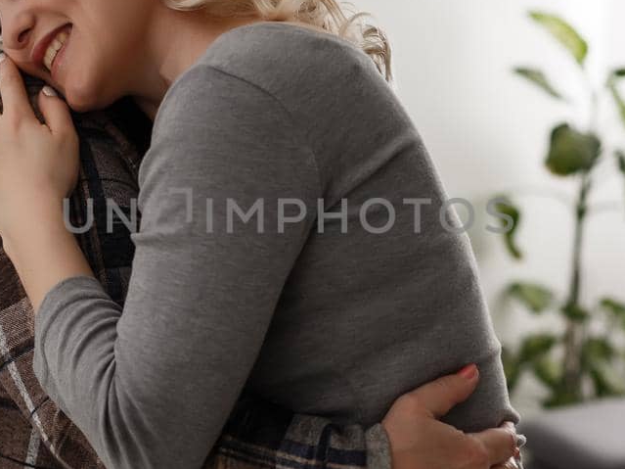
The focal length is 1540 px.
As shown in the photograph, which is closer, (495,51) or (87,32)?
(87,32)

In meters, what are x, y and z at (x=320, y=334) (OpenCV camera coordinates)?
(0.01, 0.07, 1.16)

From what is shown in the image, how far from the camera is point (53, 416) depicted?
119 cm

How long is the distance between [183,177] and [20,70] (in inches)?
12.6

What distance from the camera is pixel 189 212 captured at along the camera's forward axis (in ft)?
3.48

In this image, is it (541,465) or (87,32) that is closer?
(87,32)

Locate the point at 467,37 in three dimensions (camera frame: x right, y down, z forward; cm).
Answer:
(44, -56, 436)

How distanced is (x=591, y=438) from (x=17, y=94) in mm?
2320

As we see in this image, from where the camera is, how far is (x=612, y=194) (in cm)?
481

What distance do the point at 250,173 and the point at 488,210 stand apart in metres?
3.32

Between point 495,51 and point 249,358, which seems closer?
point 249,358

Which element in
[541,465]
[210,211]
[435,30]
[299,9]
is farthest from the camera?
[435,30]

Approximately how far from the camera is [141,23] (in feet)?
4.19

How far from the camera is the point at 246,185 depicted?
1059 millimetres

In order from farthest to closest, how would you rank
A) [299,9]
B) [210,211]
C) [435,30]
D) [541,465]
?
[435,30] → [541,465] → [299,9] → [210,211]

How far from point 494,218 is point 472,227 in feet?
0.21

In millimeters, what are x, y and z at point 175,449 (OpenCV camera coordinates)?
(-97, 153, 1096)

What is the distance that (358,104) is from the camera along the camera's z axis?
3.66 feet

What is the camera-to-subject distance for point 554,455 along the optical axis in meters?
3.37

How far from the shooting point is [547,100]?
15.1 ft

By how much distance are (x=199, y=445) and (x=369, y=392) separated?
15 centimetres

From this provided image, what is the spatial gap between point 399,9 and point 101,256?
3.03m

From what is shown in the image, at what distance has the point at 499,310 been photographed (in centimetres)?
440
